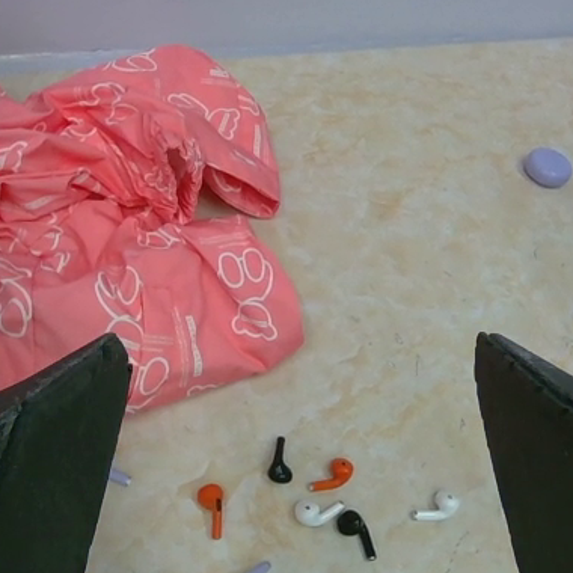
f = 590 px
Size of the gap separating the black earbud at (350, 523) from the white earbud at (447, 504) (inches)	1.3 in
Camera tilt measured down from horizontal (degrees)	53 deg
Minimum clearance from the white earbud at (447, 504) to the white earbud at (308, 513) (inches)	1.9 in
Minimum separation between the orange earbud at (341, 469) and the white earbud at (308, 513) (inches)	0.3 in
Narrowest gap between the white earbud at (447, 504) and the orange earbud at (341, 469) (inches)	1.8 in
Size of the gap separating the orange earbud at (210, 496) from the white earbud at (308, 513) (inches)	1.8 in
